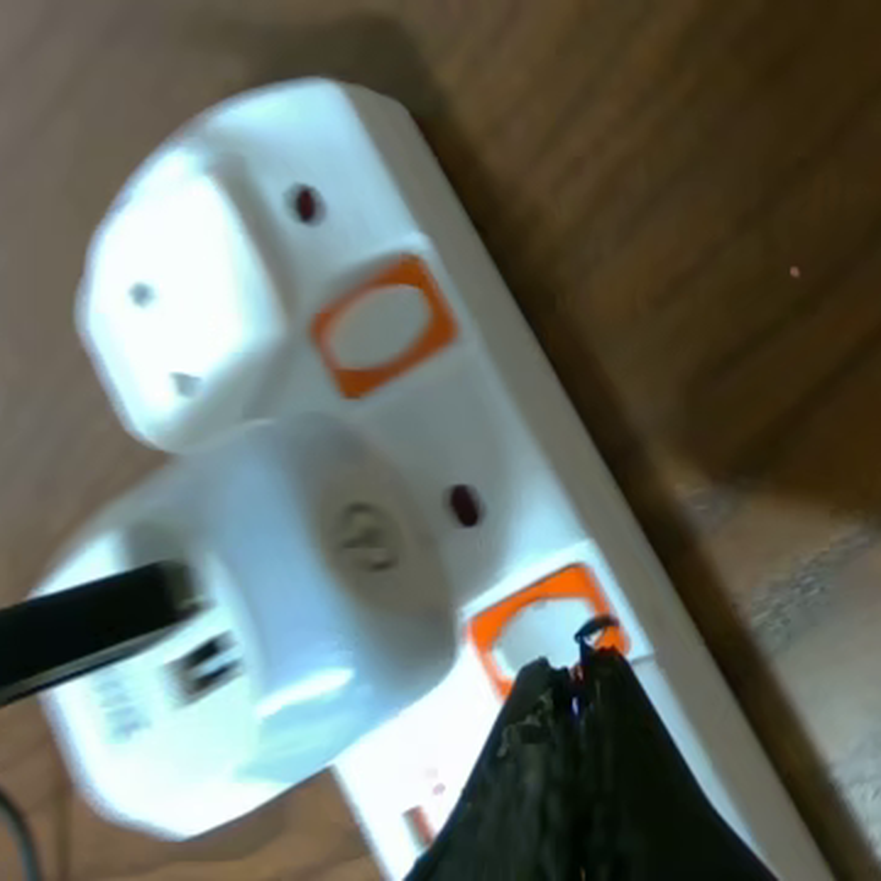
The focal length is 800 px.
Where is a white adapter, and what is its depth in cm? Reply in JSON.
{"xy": [302, 326], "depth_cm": 12.7}
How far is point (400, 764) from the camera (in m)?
0.13
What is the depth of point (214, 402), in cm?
13.7
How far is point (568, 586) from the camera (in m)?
0.12
